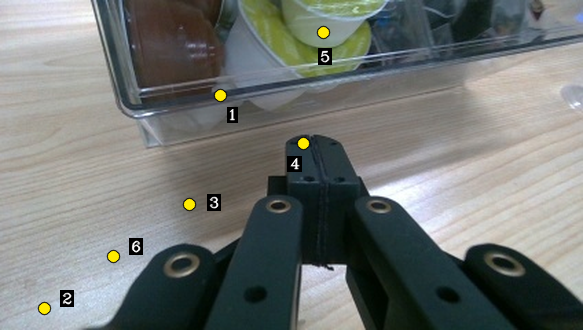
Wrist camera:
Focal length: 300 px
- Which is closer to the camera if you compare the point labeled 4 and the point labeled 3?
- Looking at the point labeled 4 and the point labeled 3, what sits nearer the lens is the point labeled 4.
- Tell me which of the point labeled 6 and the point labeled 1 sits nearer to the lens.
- In this photo, of the point labeled 6 and the point labeled 1, the one closer to the camera is the point labeled 1.
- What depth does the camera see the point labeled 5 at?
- From the look of it, the point labeled 5 is 13cm from the camera.
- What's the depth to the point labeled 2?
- From the viewpoint of this photo, the point labeled 2 is 13cm away.
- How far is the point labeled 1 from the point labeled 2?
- A straight line from the point labeled 1 to the point labeled 2 would be 12cm long.
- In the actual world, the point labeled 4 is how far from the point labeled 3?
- Measured point to point, the point labeled 4 and the point labeled 3 are 8cm apart.
